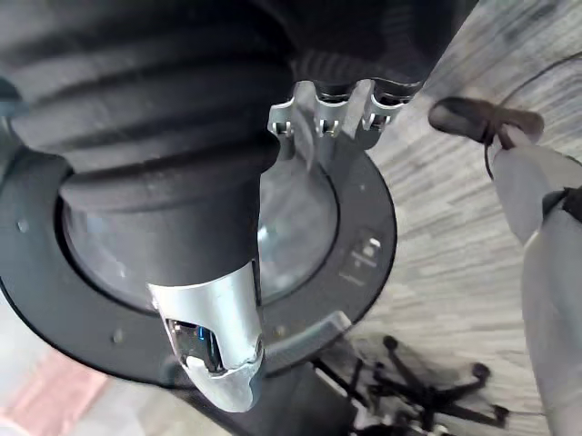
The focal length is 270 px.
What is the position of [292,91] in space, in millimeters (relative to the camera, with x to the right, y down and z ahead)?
(2, -33, 66)

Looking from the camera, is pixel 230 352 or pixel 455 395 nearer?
pixel 230 352

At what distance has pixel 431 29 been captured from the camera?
7.5cm

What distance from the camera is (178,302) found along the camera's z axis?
0.210ft

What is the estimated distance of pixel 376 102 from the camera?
0.148m

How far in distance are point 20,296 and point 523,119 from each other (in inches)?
30.49

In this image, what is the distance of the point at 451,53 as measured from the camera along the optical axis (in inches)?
19.76

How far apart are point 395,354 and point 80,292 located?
1311mm

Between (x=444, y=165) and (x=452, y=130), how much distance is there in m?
0.097

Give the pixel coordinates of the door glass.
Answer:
(291, 218)

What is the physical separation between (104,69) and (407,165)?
741 mm

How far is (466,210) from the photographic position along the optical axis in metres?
0.692

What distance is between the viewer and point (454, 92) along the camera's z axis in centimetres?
53.5

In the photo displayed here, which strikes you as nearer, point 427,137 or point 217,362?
point 217,362

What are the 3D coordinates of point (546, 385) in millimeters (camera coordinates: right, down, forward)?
(210, 127, 215)

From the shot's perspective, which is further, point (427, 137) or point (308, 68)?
point (427, 137)

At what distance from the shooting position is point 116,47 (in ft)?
0.131

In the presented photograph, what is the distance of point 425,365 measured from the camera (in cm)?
119.0
